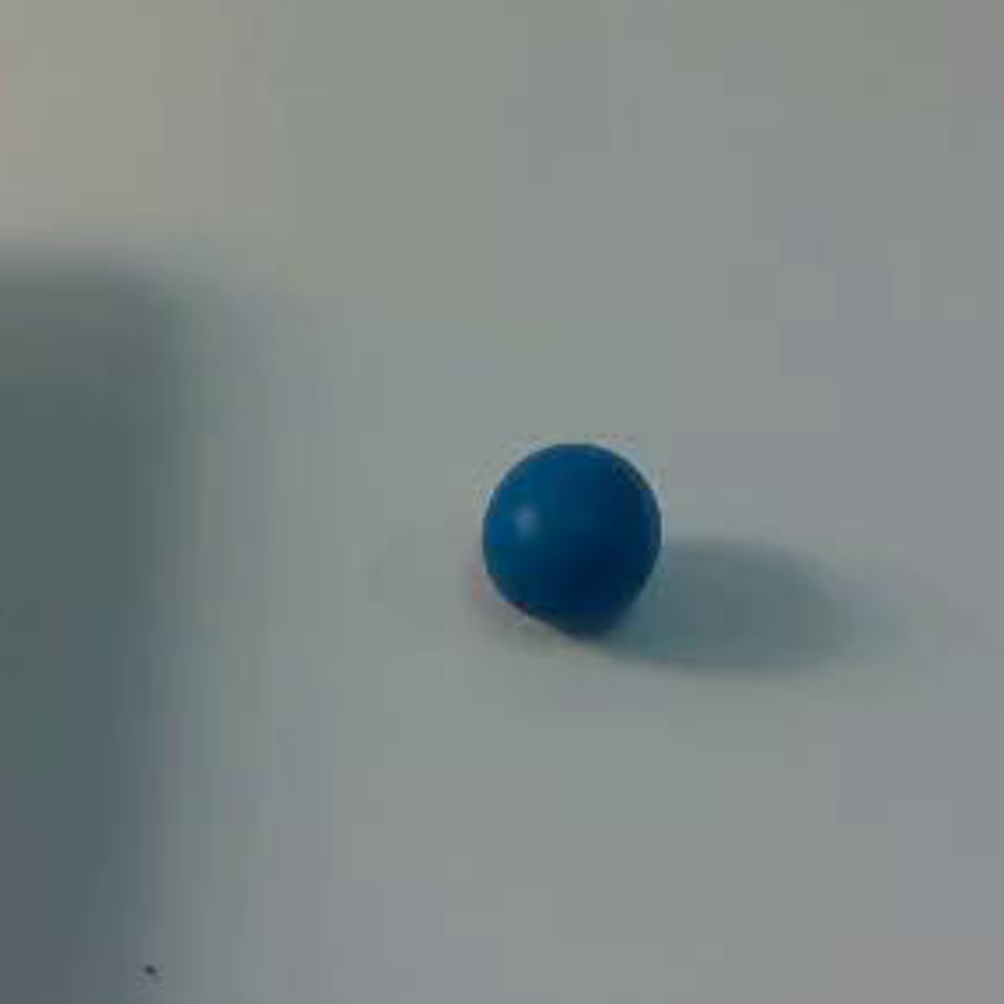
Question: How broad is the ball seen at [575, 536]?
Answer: about 4.1 centimetres

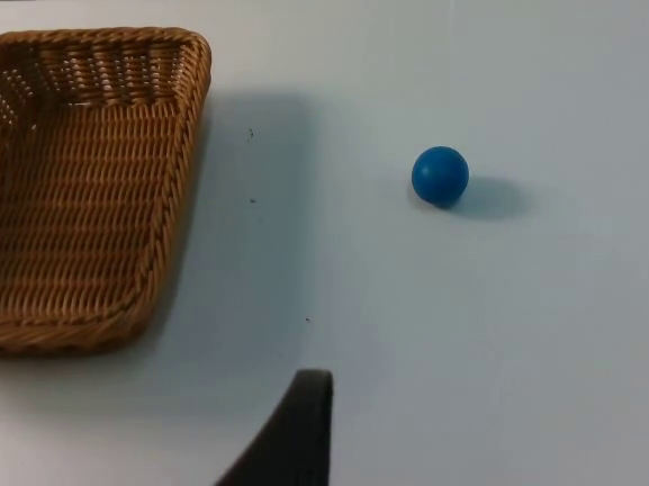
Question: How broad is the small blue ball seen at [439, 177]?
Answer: about 4.0 centimetres

